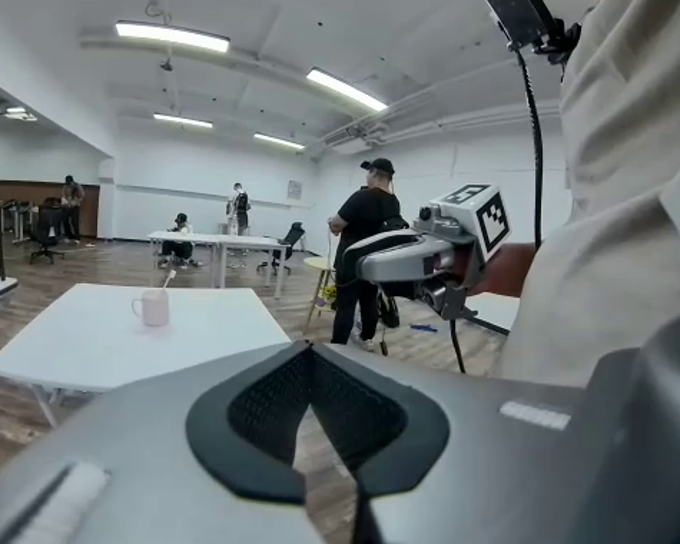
**what is distance of the spot at (331, 202) to the camera**
Roughly 18.1 ft from the viewpoint.

**In this image, which is closer: the spot at (474, 288) or the spot at (347, 76)?**
Closer: the spot at (474, 288)

**Between the spot at (275, 83) and the spot at (474, 288), how far is it?**
That's roughly 12.5 ft.

